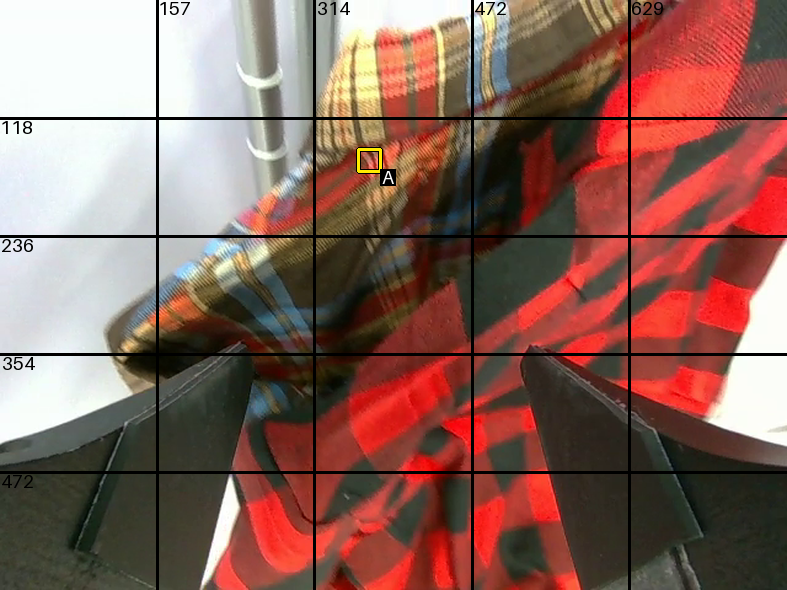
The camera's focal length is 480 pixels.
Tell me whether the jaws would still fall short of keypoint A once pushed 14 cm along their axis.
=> no
